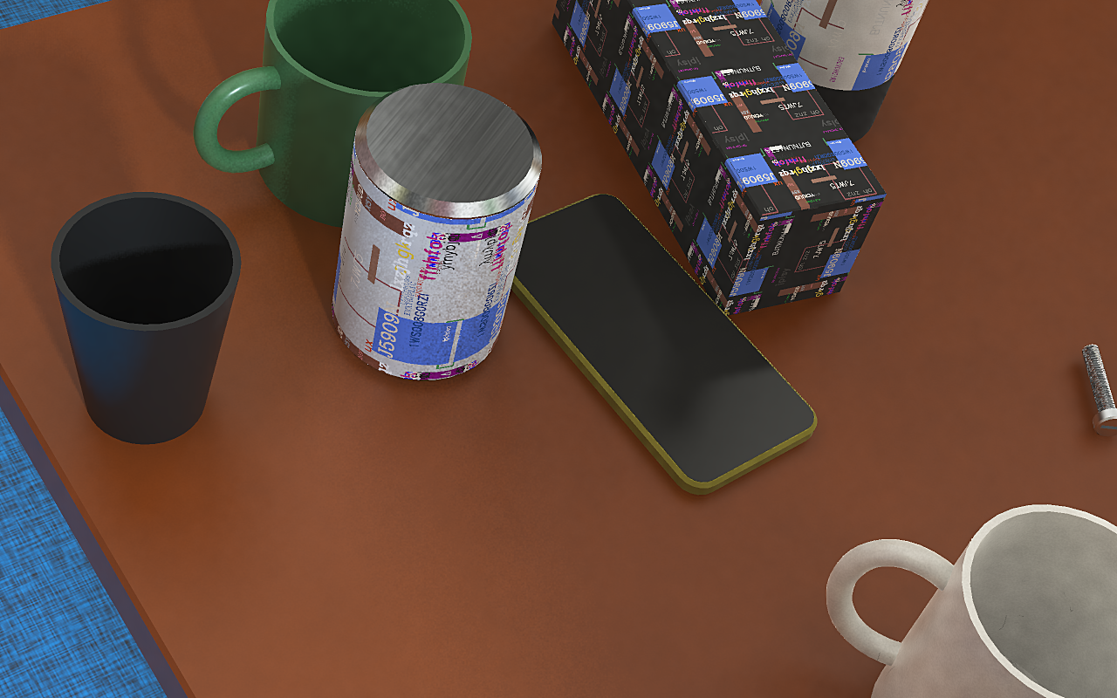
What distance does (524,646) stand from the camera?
26.34 inches

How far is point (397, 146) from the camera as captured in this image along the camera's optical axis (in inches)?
26.40

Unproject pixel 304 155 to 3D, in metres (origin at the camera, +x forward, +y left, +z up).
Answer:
(0.760, 0.111, 0.085)

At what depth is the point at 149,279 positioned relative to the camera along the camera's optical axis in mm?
692

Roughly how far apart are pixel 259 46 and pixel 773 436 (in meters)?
0.321

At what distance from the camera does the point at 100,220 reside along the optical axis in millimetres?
661

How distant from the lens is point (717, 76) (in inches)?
31.36

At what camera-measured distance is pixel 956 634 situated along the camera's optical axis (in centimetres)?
60.4

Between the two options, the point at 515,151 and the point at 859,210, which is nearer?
the point at 515,151

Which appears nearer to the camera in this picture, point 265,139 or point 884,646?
point 884,646

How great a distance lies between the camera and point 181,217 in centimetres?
67.0

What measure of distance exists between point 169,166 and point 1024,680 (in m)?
0.439

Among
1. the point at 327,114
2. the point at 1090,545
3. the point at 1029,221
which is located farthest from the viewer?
the point at 1029,221

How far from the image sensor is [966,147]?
0.905m

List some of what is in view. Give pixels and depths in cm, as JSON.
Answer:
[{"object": "can", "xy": [433, 229], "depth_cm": 66.3}, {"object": "cup", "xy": [145, 283], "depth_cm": 69.4}]

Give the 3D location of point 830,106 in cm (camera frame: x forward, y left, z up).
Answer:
(86.0, -13.5, 12.0)

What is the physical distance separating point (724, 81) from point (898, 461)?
0.190 meters

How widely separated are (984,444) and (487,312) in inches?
9.30
